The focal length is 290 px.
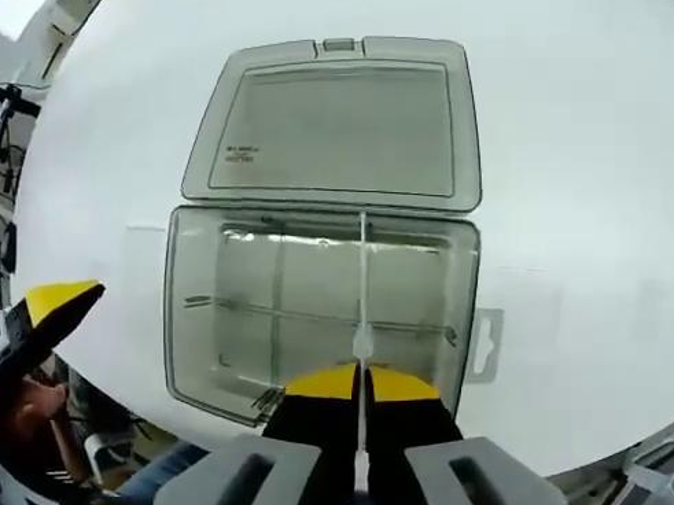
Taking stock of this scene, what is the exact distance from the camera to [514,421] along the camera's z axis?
0.15 m

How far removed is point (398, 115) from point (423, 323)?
129 mm

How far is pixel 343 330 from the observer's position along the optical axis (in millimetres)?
172

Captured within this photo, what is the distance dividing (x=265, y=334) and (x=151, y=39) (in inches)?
14.81

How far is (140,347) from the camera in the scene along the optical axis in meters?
0.20

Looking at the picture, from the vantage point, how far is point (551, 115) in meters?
0.15

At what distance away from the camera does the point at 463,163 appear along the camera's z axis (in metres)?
0.14

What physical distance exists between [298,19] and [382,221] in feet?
0.67

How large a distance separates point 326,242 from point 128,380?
239 mm

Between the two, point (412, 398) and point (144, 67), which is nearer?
point (412, 398)

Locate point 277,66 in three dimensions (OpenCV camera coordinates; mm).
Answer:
(-44, -132, 173)

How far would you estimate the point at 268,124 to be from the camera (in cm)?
17.5

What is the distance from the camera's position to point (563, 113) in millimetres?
150

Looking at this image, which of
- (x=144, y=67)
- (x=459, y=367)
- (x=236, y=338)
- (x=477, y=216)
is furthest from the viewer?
(x=144, y=67)

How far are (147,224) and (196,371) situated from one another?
12.8 centimetres

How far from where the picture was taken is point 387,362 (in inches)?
6.52

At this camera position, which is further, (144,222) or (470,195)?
(144,222)

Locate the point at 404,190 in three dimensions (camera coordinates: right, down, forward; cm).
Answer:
(3.9, -3.6, 16.1)

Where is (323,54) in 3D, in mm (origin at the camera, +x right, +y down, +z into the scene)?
(-11, -133, 162)

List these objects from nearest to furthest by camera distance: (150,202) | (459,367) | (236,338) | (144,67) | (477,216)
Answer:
(459,367), (477,216), (236,338), (150,202), (144,67)

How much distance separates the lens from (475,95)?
16.4cm

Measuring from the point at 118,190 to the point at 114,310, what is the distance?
4.52 inches

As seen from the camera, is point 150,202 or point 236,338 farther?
point 150,202
